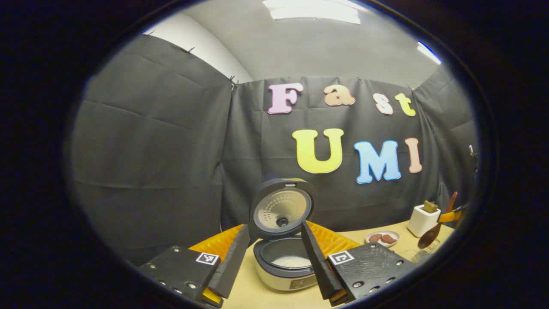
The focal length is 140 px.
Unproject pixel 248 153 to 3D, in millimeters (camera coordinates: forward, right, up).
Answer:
(962, -194, 19)

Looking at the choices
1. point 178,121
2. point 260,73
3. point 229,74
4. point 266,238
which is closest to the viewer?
point 266,238

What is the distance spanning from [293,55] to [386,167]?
8.504 feet

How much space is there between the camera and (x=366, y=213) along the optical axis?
0.70 metres

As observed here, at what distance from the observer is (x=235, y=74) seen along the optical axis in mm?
2060

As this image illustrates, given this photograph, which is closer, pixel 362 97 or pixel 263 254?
pixel 263 254

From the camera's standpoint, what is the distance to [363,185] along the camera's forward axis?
2.482ft

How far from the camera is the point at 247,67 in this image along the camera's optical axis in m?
2.40

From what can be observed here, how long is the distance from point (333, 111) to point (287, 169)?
0.61m

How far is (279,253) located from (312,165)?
2.055 ft

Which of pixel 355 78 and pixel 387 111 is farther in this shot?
pixel 355 78

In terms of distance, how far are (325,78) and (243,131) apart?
3.062 ft

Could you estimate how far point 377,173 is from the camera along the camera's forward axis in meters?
0.74

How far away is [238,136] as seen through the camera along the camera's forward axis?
3.316 ft

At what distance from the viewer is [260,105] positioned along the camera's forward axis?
1.07 metres

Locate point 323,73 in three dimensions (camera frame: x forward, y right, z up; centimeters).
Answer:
(227.2, 101.3, 199.3)

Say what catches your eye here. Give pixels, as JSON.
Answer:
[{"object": "rice cooker", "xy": [283, 268]}, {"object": "white chopstick holder", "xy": [423, 220]}, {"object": "wooden spoon", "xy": [431, 235]}]

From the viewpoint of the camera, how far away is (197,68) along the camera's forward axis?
750mm
